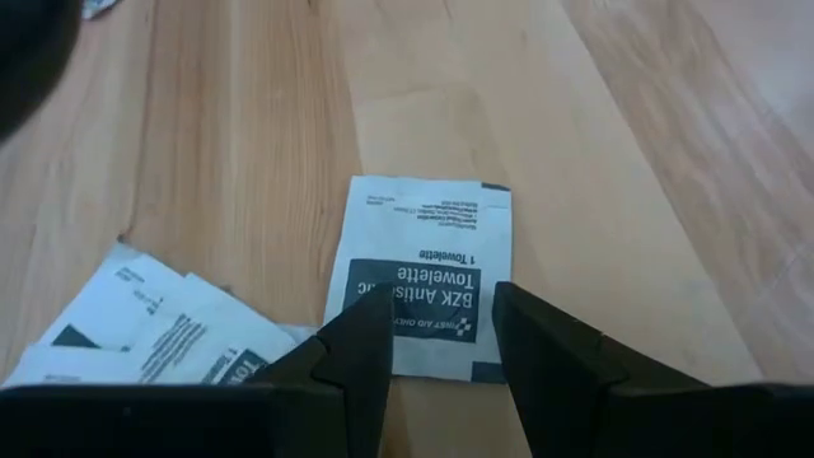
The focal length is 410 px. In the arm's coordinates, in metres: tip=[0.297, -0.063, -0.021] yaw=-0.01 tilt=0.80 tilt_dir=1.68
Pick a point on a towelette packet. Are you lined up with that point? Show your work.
Towelette packet: at (422, 286)
Where the gripper would land, going straight down: (447, 304)
Error right in the picture ≈ -0.006 m
Error up in the picture ≈ 0.003 m
Picture right, in the arm's axes = (cos(yaw), sin(yaw)) = (cos(-0.01), sin(-0.01)) = (1.000, -0.010)
Picture up, in the arm's axes = (-sin(yaw), cos(yaw)) = (0.010, 1.000)
Move = error right · picture right + error up · picture up = -0.006 · (1.000, -0.010) + 0.003 · (0.010, 1.000) = (-0.006, 0.003) m
New position = tip + move = (0.297, -0.063) + (-0.006, 0.003) = (0.291, -0.060) m
Distance to move = √((-0.006)² + 0.003²) = 0.007 m
Lined up (within 0.02 m)? 0.007 < 0.02, so yes
